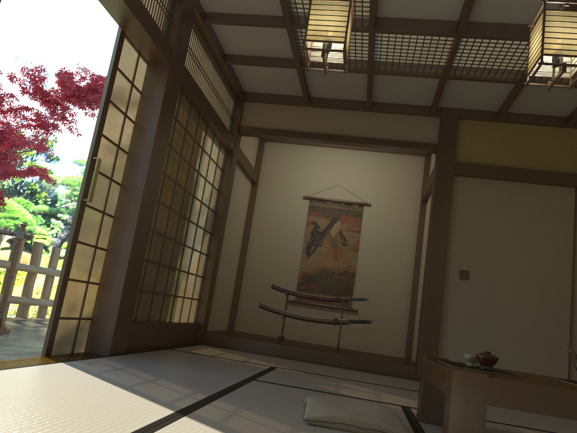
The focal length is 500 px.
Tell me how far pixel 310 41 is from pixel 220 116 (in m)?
3.05

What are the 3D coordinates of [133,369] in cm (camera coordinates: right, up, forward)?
(-93, -92, 301)

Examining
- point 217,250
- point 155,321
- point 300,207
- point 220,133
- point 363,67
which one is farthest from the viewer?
point 300,207

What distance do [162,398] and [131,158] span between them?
2.05m

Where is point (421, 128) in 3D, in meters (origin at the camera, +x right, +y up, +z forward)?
(1.52, 1.00, 5.70)

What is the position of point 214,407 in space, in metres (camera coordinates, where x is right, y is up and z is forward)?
(-0.34, -0.87, 2.28)

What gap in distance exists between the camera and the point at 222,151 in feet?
18.9

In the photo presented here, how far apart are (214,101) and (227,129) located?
1.25ft

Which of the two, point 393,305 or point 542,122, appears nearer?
point 542,122

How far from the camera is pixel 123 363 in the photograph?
3202mm

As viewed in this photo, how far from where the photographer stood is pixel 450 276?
5.32 m

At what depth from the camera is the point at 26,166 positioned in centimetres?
962

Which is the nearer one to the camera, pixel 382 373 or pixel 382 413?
pixel 382 413

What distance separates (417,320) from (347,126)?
254cm

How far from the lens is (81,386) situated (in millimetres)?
2292

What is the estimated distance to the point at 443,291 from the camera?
5299mm

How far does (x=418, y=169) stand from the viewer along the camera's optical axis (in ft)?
22.9

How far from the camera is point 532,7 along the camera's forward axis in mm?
3849

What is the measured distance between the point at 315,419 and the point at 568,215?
429cm

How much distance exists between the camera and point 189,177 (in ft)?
15.8

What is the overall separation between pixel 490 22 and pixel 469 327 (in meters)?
2.96

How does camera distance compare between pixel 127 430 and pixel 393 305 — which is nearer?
pixel 127 430

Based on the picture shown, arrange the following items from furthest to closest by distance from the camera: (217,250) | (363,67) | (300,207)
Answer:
(300,207)
(217,250)
(363,67)
